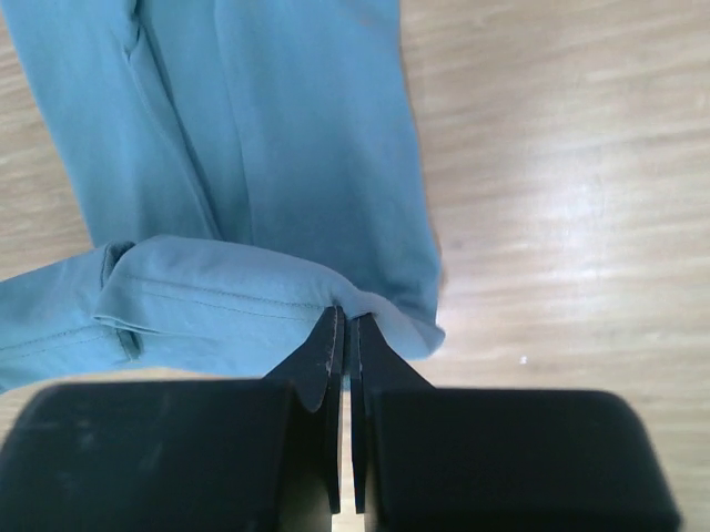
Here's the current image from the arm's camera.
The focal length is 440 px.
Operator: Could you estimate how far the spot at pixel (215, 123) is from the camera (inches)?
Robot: Roughly 10.9in.
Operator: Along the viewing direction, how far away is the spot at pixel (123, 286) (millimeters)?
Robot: 192mm, roughly.
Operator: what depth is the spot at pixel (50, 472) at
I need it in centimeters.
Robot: 3.0cm, roughly.
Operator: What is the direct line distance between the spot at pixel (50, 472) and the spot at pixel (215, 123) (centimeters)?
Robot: Somewhere around 27.8cm.
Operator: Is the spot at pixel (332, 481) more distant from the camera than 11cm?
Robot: no
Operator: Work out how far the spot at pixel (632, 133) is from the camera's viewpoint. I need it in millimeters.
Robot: About 238mm.
